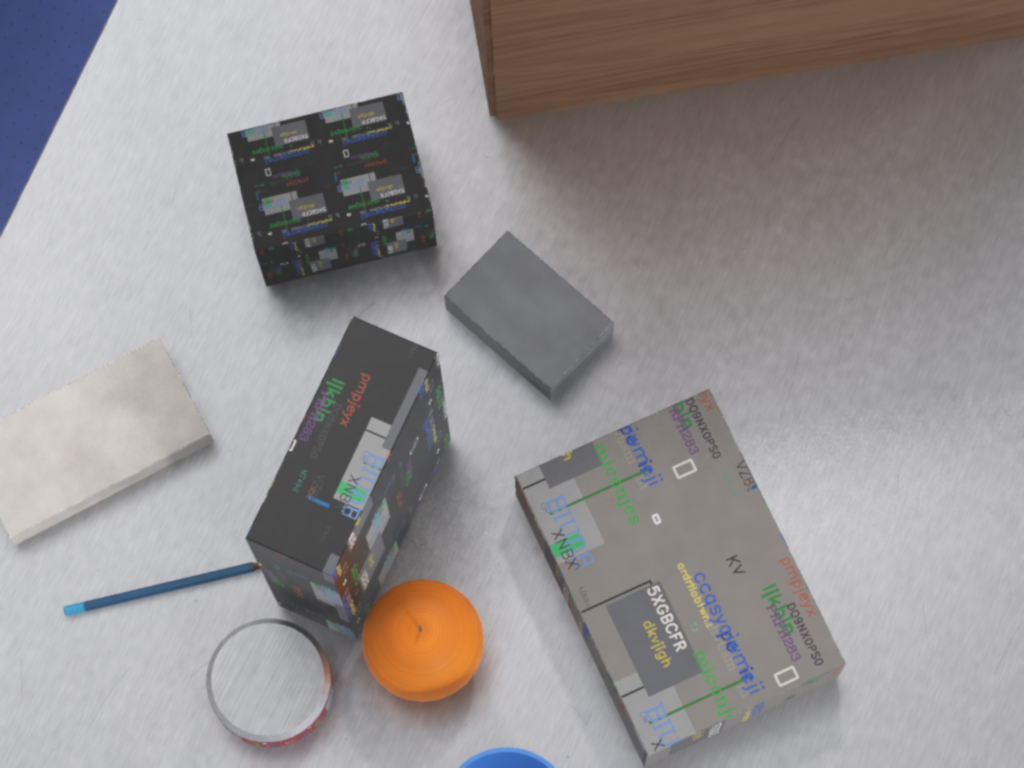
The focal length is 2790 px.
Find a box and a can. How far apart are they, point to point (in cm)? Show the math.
Box: at (333, 189), depth ≈ 194.2 cm
Can: at (269, 683), depth ≈ 189.5 cm
Gap in the image plane ≈ 34.1 cm
Depth gap = 194.2 - 189.5 = 4.7 cm
Straight-line distance = √(gap in the image plane² + depth gap²) = √(34.1² + 4.7²) = 34.4 cm
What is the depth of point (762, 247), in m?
2.01
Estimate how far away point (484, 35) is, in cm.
189.8
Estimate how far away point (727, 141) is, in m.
2.03
